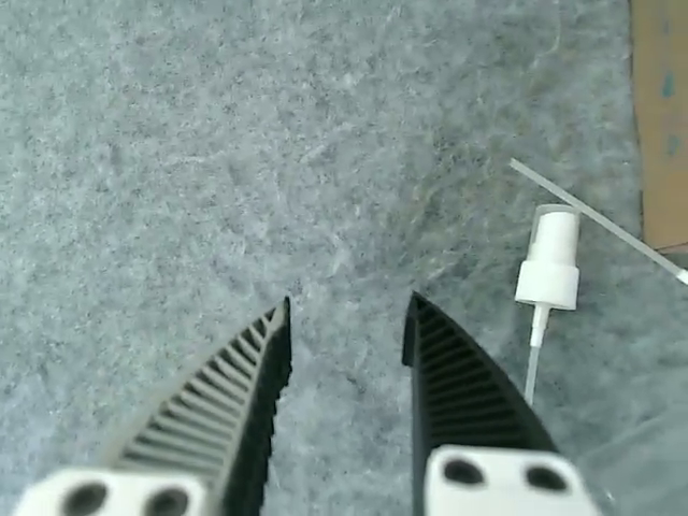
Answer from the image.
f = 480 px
I'm trying to figure out if the thin straight tube seen at (x=602, y=220) or the spot at pixel (x=3, y=109) is closer to the camera. Which? Answer: the thin straight tube seen at (x=602, y=220)
What's the z-distance of the spot at pixel (x=47, y=177) from the camera? Answer: 0.225 m
Straight-line distance, the thin straight tube seen at (x=602, y=220) to the spot at pixel (x=3, y=109)? Answer: 0.274 m
Estimate, in the real 3D scene, the distance from the spot at pixel (x=598, y=249) to the spot at pixel (x=356, y=343). Answer: 0.104 m
For the spot at pixel (x=135, y=123) and the spot at pixel (x=535, y=291), whose distance to the camera is larger? Answer: the spot at pixel (x=135, y=123)
If I'm looking through this camera, how far away is the spot at pixel (x=356, y=343)? Answer: 0.202 m
